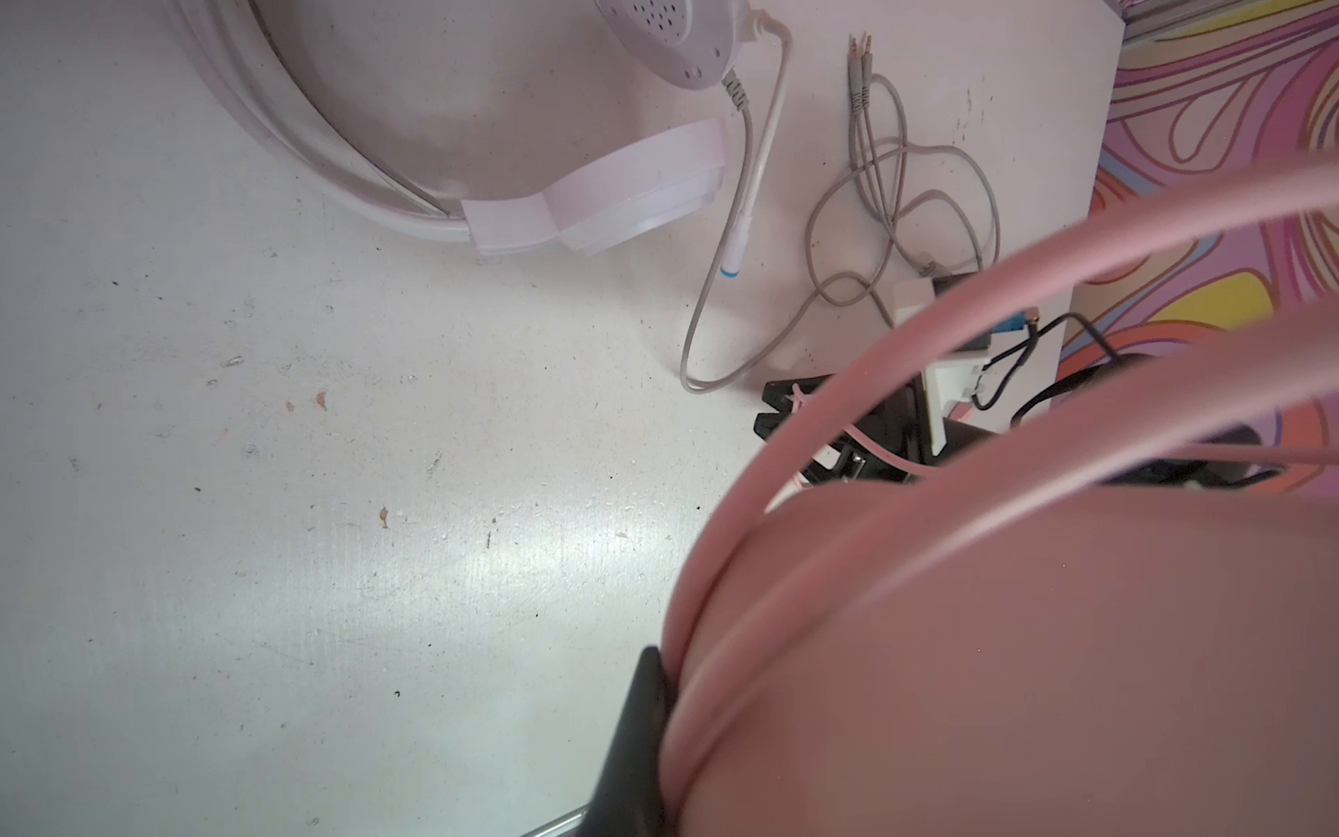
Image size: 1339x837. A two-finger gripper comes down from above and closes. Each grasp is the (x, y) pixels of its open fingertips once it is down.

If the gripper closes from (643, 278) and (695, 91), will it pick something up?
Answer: Yes

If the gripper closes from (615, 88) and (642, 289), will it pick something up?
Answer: Yes

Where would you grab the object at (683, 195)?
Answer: [[601, 97], [622, 287]]

